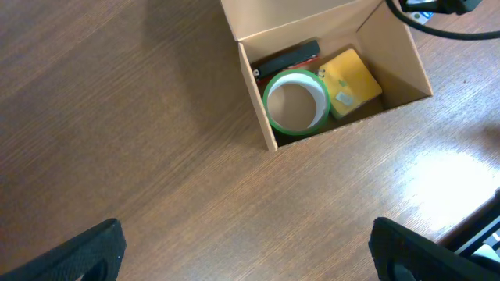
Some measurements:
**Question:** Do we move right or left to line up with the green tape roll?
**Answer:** Hmm, right.

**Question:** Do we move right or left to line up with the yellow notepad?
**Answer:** Hmm, right.

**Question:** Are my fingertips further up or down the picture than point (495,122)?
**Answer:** In the picture, the fingertips appear further down.

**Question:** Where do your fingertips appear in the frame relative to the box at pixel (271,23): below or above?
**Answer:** The fingertips appear below the box at pixel (271,23) in the frame.

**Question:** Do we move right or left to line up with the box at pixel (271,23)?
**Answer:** Hmm, right.

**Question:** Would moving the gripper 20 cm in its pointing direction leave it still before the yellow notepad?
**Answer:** yep

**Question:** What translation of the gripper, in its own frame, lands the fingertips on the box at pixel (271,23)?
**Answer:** It's 2.4 cm to the right, 6.5 cm up and 25.5 cm forward in the gripper's frame.

